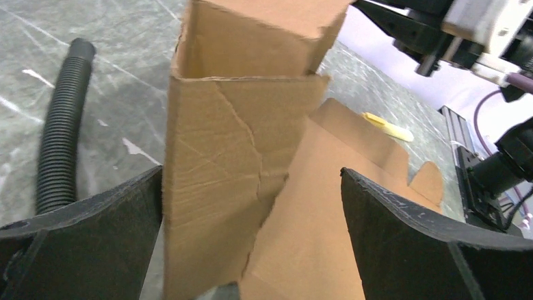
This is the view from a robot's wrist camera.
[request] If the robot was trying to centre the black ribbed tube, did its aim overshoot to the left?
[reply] no
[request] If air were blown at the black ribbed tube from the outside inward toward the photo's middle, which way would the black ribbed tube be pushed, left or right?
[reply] right
